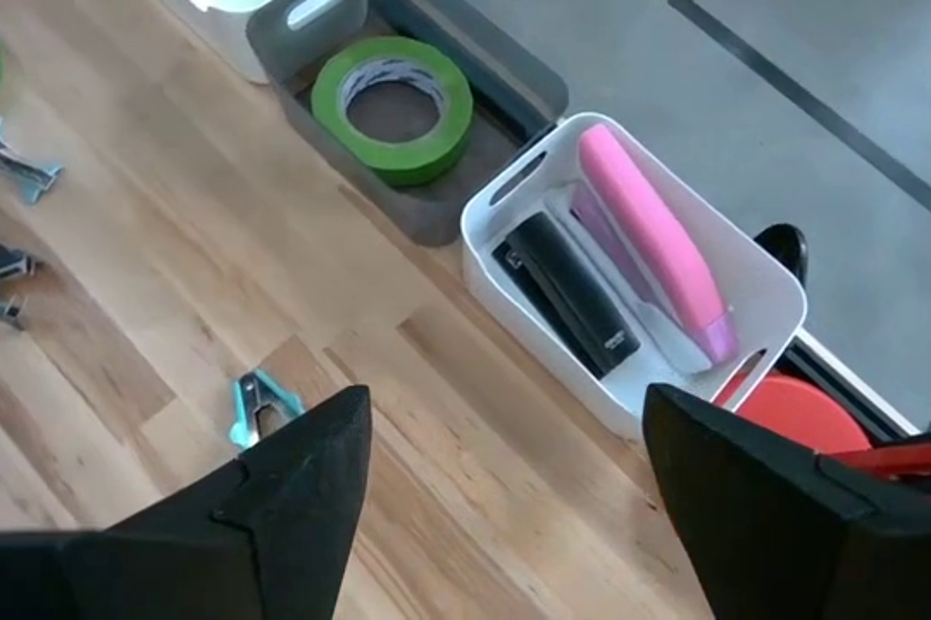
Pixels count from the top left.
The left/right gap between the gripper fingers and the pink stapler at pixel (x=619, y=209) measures 9.1 cm right.
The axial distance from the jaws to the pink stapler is 26.7 cm.
